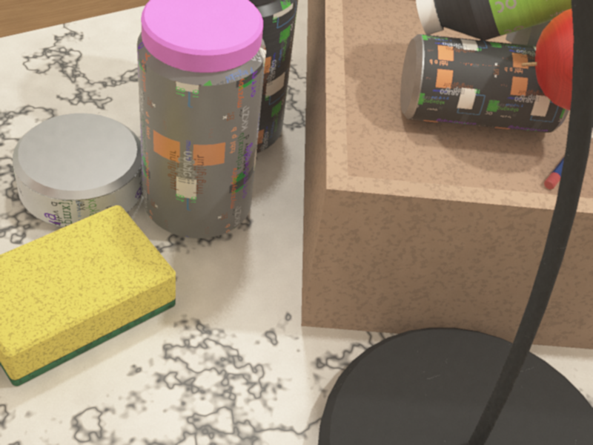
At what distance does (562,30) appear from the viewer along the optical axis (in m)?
0.552

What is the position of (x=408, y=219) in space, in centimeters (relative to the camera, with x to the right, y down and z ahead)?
(6.0, -0.2, 43.5)

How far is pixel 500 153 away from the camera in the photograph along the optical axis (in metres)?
0.637

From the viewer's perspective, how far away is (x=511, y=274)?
1.531 feet

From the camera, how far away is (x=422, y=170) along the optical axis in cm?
61.4

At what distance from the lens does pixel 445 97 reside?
611 mm

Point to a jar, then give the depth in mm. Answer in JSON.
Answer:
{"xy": [199, 112], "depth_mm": 462}

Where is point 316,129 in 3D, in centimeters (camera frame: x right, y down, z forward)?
(1.3, -6.0, 52.5)

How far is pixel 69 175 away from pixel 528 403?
31.5 cm

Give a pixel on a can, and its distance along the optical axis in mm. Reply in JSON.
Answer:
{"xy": [475, 84], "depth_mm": 608}

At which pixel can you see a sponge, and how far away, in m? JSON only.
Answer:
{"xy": [78, 291], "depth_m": 0.467}

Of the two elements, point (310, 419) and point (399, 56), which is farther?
point (399, 56)

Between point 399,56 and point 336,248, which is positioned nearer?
point 336,248

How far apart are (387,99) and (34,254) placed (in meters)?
0.319

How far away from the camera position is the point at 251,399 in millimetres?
468

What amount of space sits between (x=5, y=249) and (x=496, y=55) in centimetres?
37.7

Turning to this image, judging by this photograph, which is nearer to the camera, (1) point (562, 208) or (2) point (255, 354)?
(1) point (562, 208)

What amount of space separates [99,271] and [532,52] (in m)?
0.363

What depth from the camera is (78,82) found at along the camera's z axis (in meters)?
0.646

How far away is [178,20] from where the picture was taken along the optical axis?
0.453m
